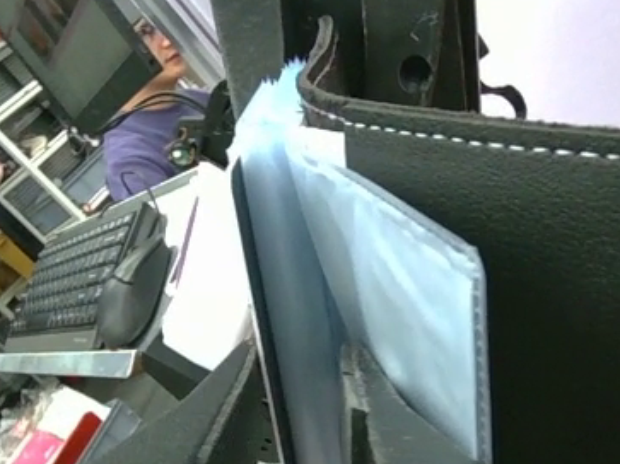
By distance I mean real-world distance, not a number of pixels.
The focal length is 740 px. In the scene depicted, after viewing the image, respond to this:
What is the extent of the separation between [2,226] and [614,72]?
4362mm

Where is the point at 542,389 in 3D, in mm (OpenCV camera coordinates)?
(33, 22, 103)

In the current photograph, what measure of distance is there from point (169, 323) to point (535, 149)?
41.0 cm

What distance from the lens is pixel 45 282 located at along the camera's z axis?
834mm

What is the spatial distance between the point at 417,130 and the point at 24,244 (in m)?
4.70

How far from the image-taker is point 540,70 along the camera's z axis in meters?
0.63

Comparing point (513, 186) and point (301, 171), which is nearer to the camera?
point (513, 186)

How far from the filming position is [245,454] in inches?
4.31

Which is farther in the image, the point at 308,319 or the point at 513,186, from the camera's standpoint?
the point at 308,319

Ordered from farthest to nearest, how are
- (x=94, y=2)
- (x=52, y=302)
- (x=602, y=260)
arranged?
(x=52, y=302), (x=94, y=2), (x=602, y=260)

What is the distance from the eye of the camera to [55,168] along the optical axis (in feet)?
14.27

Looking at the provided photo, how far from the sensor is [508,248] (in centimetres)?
10.1

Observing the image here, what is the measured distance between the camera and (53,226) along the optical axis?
14.522ft

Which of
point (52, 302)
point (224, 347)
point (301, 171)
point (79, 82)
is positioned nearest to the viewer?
point (301, 171)

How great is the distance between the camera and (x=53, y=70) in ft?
2.47

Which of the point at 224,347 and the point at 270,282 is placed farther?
the point at 224,347

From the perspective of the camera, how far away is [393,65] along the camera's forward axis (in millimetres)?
192

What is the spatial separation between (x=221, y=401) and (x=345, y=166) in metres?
0.04

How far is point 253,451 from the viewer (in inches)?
4.64

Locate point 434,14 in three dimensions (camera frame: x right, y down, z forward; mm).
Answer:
(32, -55, 188)

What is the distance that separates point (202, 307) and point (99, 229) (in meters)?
0.33

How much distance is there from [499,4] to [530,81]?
0.07 meters

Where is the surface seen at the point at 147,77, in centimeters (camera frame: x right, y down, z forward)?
(-12.6, -12.0, 58.3)
